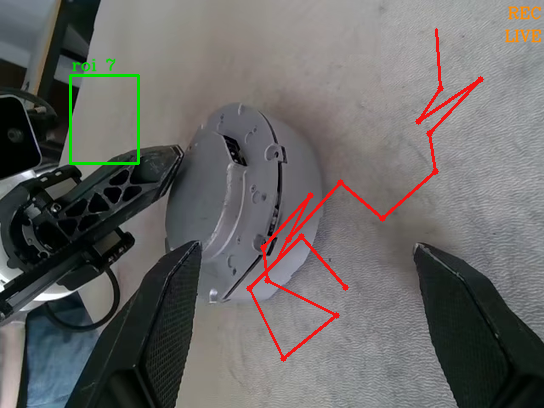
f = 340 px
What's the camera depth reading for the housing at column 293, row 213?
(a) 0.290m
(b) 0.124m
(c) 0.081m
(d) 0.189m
(b)
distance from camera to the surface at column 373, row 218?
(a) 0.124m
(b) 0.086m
(a)
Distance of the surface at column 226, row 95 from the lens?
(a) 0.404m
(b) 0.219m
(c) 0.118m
(b)
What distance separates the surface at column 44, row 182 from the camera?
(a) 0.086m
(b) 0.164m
(b)
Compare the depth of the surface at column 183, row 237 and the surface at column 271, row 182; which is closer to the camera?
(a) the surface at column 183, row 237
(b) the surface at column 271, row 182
(b)
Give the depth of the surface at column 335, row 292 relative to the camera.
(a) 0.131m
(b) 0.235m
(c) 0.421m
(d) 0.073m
(a)
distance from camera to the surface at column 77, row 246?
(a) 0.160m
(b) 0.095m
(a)
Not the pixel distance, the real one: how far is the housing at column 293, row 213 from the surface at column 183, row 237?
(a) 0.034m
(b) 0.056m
(b)
